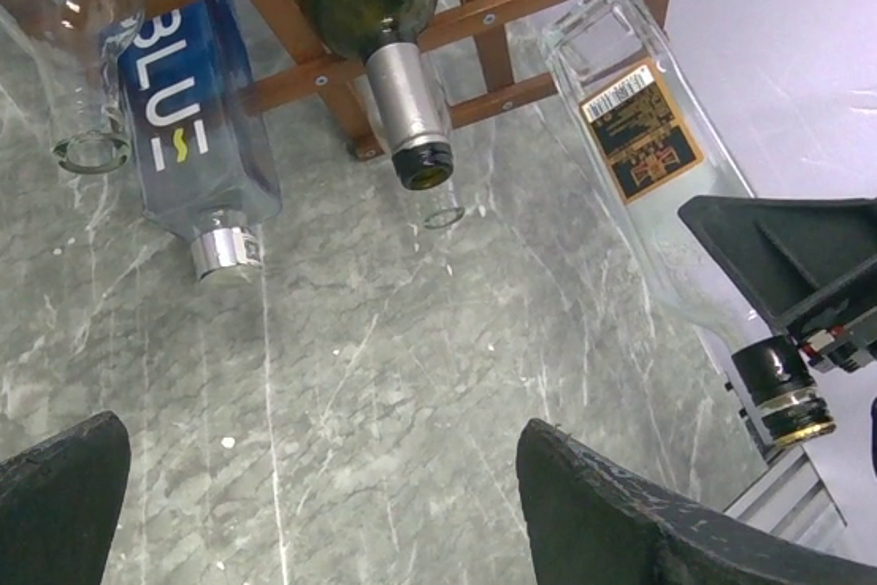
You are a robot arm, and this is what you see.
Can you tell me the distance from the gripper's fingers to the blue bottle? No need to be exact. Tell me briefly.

Distance from the fingertips to the blue bottle: 229 mm.

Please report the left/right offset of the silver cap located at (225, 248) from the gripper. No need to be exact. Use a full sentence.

Centering the tool tip on the silver cap located at (225, 248) calls for a sideways translation of 57 mm to the left.

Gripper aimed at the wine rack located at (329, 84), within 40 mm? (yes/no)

No.

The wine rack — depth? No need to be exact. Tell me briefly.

The wine rack sits 416 mm from the camera.

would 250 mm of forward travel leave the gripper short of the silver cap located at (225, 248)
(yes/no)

No.

